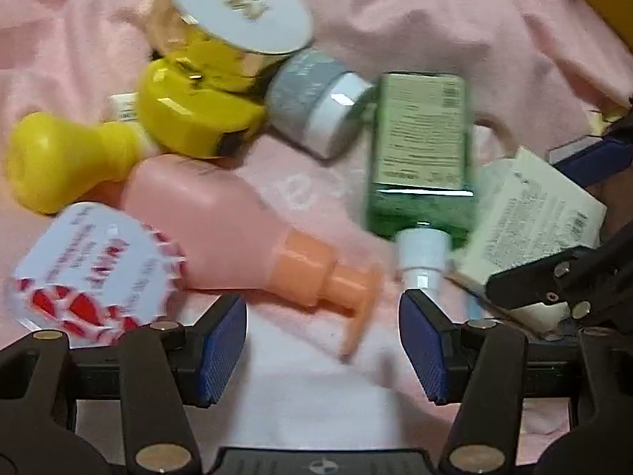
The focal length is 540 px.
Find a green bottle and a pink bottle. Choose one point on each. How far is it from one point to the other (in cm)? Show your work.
Green bottle: pixel (420, 193), depth: about 21.2 cm
Pink bottle: pixel (234, 242), depth: about 19.0 cm
Difference in the image plane: about 7.3 cm
Depth difference = 21.2 - 19.0 = 2.2 cm
Total distance = sqrt(difference in the image plane^2 + depth difference^2) = sqrt(7.3^2 + 2.2^2) = 7.6 cm
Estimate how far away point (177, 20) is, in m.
0.206
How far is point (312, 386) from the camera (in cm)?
17.0
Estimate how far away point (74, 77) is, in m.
0.222
